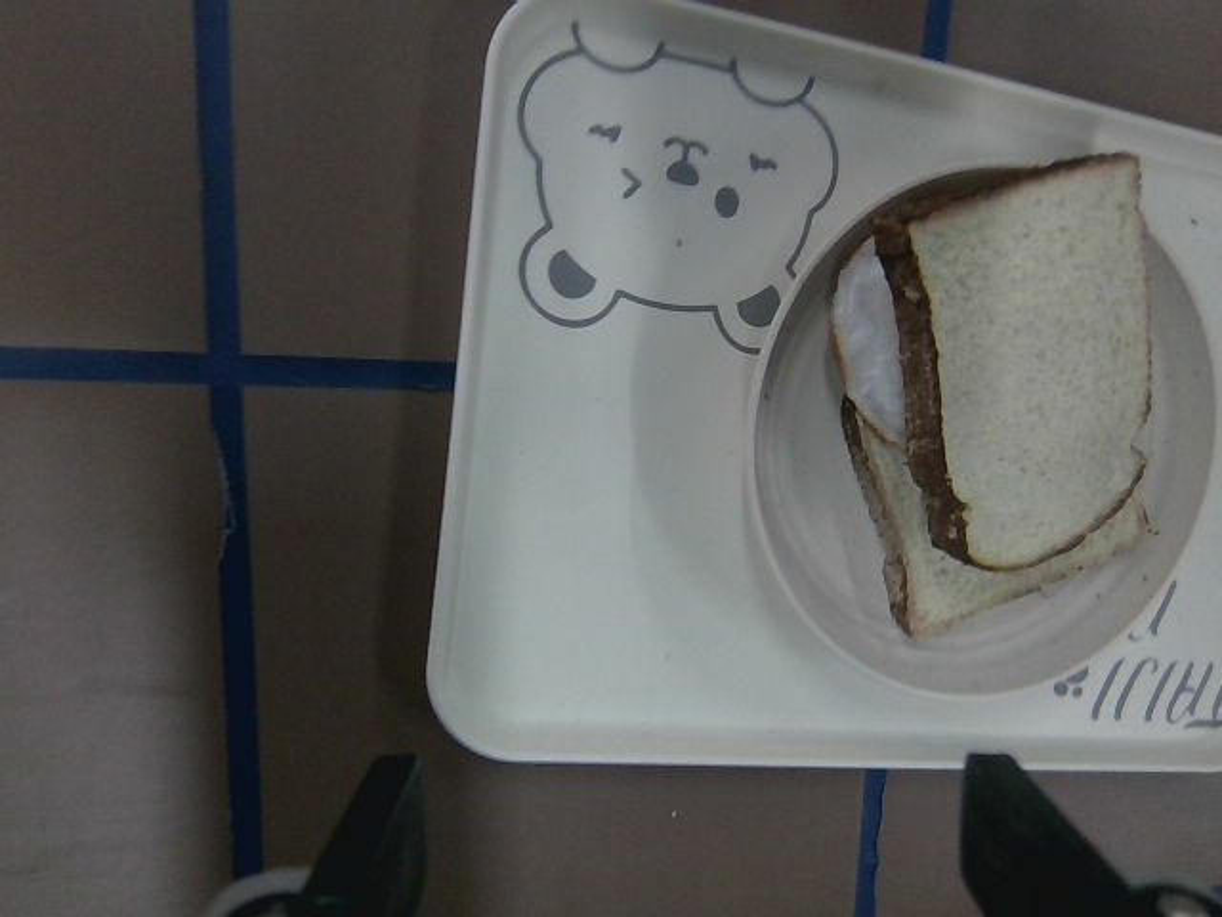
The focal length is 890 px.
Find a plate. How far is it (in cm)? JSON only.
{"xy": [808, 507], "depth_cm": 34.0}
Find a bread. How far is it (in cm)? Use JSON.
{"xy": [1016, 281], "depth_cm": 28.5}
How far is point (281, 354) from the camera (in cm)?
29.2
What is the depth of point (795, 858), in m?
0.368
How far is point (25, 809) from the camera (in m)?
0.295
